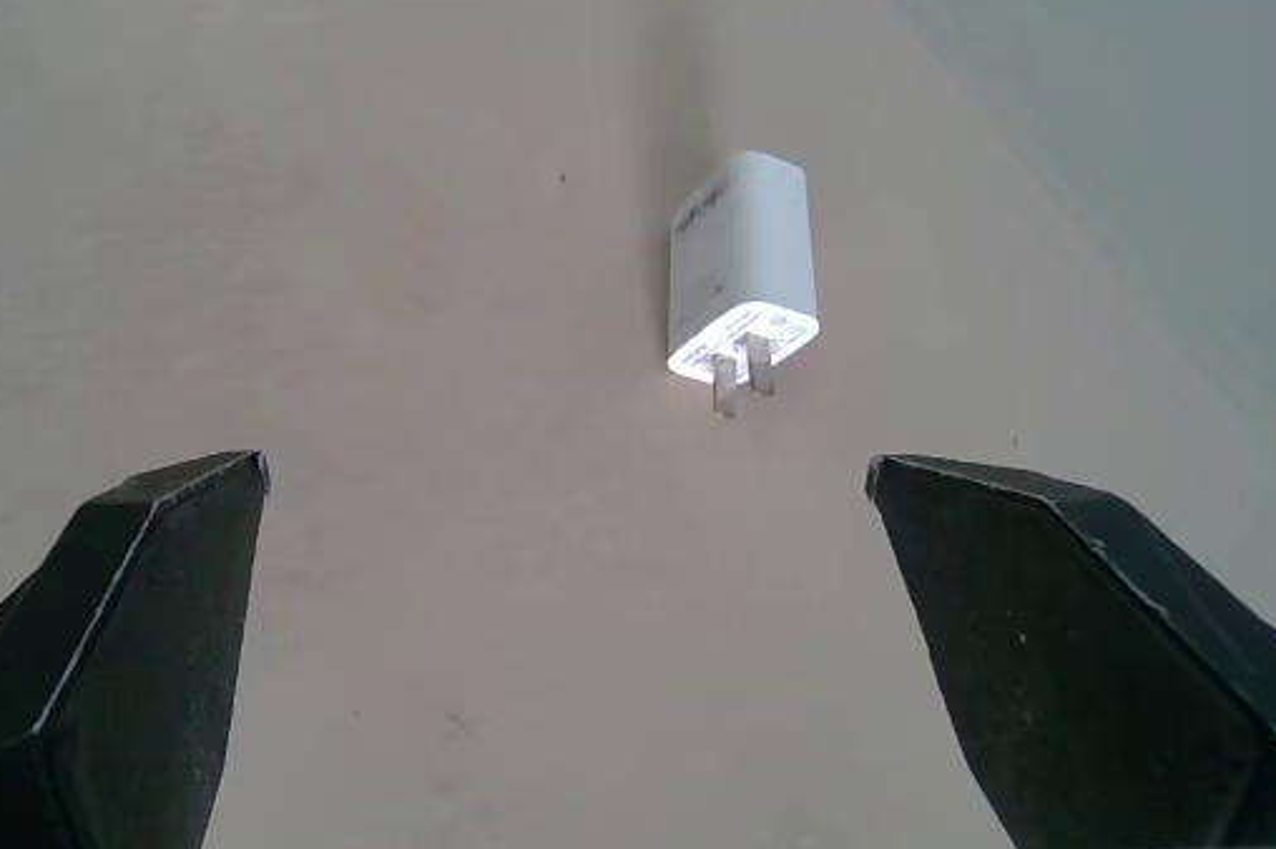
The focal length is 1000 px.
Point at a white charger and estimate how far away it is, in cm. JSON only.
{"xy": [747, 277], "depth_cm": 23.8}
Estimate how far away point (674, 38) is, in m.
0.34
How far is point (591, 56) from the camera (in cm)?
31.6
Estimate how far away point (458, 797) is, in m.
0.20
